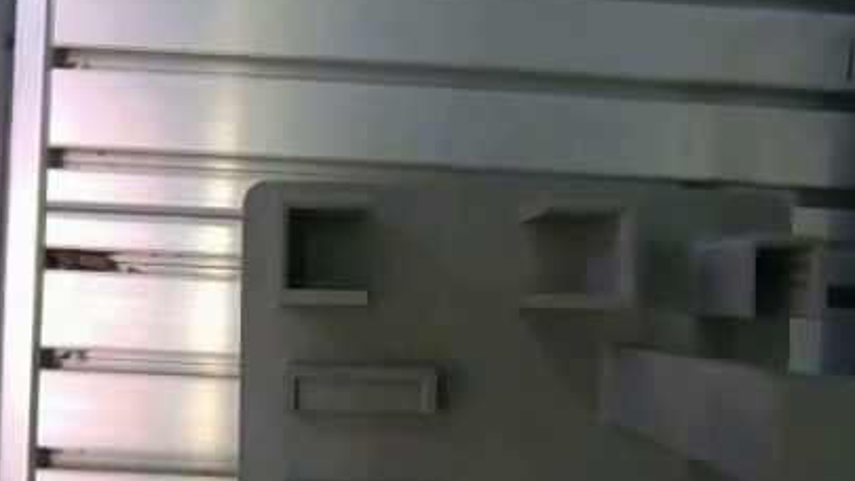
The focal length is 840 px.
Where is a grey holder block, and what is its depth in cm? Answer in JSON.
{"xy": [799, 437], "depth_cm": 19.0}
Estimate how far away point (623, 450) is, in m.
0.33
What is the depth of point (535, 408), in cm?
32.8
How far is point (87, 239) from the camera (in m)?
0.33
